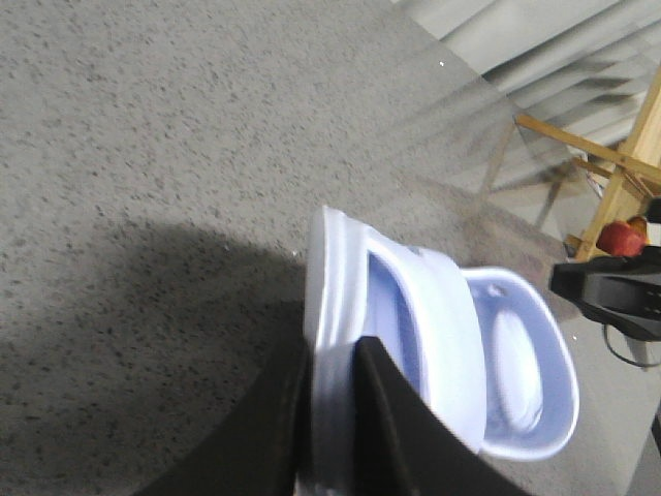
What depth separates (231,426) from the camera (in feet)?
0.251

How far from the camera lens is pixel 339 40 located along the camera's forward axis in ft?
1.474

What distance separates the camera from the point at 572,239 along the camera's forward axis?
96.6 cm

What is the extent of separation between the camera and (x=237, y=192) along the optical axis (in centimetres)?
27.7

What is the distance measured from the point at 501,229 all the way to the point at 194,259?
49.5cm

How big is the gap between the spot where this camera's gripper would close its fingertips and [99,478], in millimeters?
110

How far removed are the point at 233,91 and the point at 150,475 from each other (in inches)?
8.23

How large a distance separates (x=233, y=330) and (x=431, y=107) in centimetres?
42.6

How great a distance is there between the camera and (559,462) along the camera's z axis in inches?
20.70

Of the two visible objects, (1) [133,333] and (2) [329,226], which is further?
(1) [133,333]

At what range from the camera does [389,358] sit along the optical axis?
0.332ft

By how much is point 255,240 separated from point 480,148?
19.69 inches

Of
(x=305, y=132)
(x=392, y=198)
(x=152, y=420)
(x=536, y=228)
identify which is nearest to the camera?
(x=152, y=420)

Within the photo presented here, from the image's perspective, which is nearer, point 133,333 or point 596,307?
point 133,333

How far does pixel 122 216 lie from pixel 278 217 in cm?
10.0

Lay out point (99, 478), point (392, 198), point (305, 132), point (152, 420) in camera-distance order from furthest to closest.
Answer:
point (392, 198) > point (305, 132) > point (152, 420) > point (99, 478)

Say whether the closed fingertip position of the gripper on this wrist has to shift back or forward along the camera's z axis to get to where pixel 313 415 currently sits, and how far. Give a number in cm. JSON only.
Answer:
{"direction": "back", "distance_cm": 1.9}

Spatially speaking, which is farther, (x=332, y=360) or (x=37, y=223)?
(x=37, y=223)

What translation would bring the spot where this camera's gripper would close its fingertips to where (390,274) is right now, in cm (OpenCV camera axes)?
(2.0, -1.7, 5.3)

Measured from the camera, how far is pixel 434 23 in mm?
670

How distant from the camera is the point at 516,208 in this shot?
74.2cm

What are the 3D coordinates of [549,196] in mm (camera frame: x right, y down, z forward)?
(409, -57, 957)

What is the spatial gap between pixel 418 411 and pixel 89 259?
159 millimetres

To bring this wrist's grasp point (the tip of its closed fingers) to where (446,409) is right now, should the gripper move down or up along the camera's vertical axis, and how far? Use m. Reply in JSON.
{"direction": "down", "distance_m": 0.025}

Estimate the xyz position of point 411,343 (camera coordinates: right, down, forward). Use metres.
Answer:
(0.026, 0.038, 0.167)

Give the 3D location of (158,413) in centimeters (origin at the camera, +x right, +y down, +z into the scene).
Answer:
(-6.7, 7.2, 19.9)

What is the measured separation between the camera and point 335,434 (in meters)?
0.098
